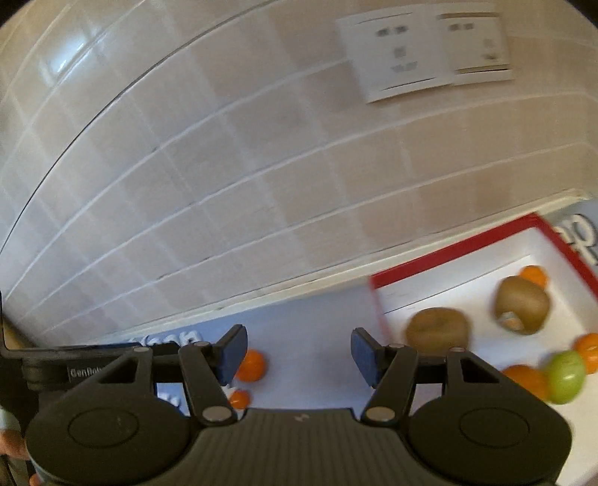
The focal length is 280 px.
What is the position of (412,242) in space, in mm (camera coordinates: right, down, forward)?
(137, -26, 326)

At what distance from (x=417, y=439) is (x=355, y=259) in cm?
30.2

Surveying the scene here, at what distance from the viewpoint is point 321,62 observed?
0.194 meters

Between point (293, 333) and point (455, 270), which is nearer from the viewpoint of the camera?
point (455, 270)

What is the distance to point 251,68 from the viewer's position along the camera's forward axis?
197 mm

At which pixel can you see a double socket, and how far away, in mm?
[422,52], 176 mm

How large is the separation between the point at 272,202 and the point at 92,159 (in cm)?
22.2

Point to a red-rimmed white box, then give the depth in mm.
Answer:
(448, 257), 264 mm

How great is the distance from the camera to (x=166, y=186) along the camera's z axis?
0.271m

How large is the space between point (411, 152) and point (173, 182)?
0.248m

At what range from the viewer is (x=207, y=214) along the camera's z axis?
0.297 metres

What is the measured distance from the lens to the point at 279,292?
0.376 m

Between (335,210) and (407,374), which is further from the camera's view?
(335,210)

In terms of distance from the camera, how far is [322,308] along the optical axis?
0.342m

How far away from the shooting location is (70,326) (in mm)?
462

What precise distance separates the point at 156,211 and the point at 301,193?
16.9cm

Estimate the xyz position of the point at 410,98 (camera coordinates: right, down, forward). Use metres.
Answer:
(0.101, -0.153, 0.212)

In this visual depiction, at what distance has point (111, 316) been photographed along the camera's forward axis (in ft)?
1.398

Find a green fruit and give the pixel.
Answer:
(566, 376)

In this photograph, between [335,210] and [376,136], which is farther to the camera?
[335,210]
